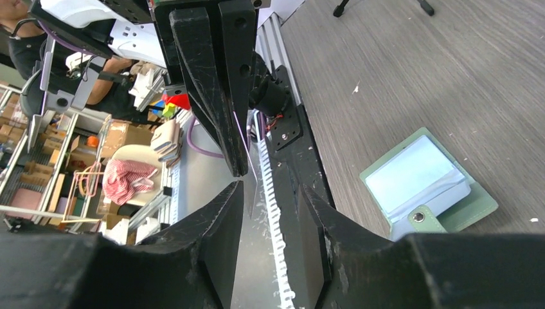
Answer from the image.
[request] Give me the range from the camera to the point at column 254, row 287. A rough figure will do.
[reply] 47cm.
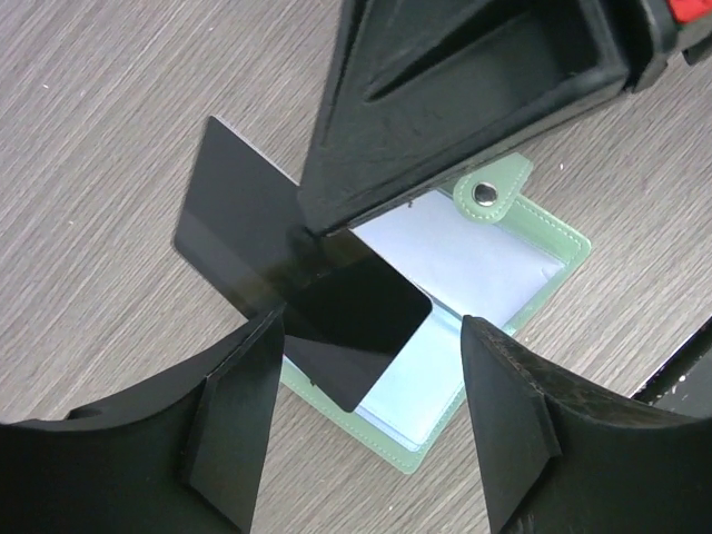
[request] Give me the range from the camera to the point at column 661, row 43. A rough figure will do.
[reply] 7cm.
